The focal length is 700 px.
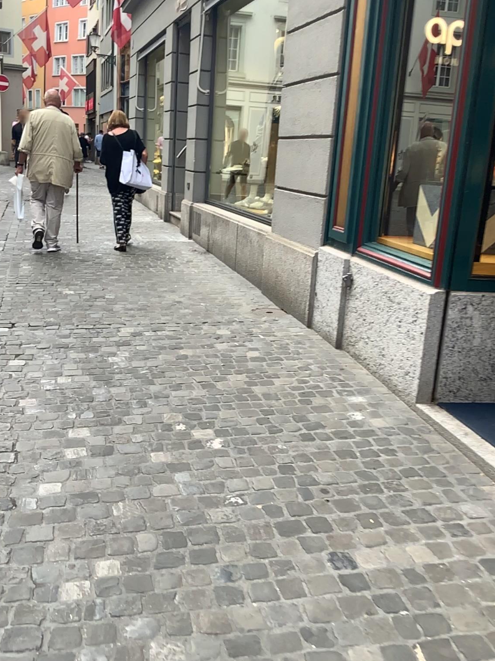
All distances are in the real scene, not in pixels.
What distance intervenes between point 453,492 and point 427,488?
0.33ft

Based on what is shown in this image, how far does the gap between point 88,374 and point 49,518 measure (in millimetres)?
1507

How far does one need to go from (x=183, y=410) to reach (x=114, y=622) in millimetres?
1562

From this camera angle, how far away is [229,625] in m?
1.94

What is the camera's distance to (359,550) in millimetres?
2328

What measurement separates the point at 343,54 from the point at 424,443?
8.12 feet

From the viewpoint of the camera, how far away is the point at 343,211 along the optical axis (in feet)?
14.5

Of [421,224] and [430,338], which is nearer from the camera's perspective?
[430,338]

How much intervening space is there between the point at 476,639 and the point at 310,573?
52 cm

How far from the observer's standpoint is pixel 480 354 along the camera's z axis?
353cm

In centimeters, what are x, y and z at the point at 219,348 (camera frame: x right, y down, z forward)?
(-18, 11, 443)

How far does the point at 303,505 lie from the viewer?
260 centimetres

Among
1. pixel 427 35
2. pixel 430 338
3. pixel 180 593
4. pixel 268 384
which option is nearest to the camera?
pixel 180 593

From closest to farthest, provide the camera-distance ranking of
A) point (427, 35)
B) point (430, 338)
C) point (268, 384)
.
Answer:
point (430, 338), point (268, 384), point (427, 35)

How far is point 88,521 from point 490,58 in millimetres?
2620

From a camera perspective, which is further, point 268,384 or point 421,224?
point 421,224

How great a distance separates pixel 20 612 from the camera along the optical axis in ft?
6.33

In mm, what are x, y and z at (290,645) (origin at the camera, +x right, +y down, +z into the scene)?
(117, 845, 1877)

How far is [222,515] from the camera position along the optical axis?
2.50 m

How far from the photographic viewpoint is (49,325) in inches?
186

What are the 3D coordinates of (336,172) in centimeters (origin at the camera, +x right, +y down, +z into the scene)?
(57, -100, 441)

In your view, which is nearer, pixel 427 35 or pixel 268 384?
pixel 268 384

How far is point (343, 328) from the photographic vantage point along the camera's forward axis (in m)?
4.50
